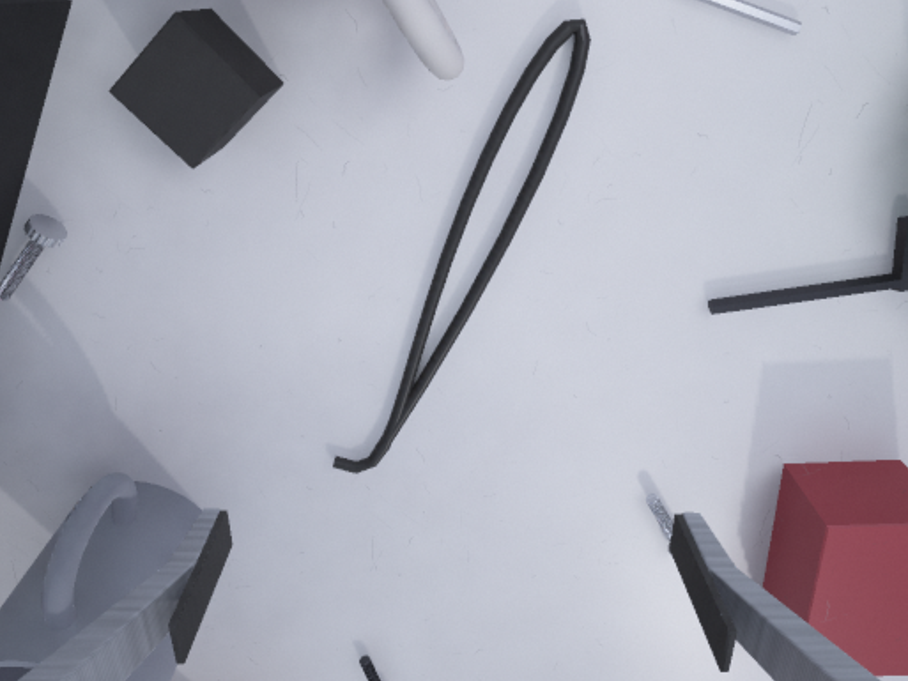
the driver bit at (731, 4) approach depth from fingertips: 0.115 metres
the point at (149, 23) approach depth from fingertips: 0.121 metres
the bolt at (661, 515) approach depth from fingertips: 0.118 metres
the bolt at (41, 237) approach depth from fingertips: 0.109 metres
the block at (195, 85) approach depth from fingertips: 0.087 metres
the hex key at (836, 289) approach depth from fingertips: 0.116 metres
